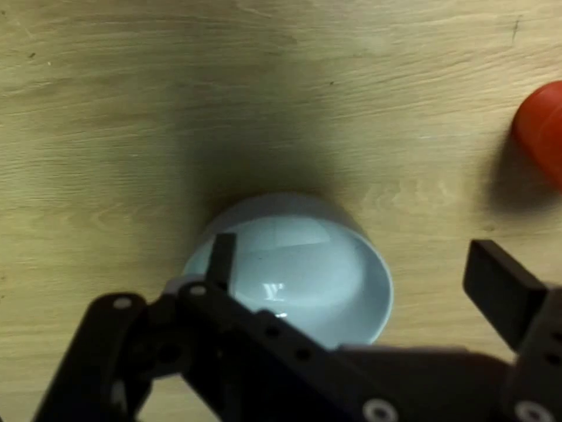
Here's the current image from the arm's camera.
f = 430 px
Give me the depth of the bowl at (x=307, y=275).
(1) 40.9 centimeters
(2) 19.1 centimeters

1

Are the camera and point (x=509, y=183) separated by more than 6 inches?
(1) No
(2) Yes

2

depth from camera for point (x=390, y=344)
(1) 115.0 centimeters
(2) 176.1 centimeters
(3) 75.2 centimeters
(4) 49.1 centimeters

4

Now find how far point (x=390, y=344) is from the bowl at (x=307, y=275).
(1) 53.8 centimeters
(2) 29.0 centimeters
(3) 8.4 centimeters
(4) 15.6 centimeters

4

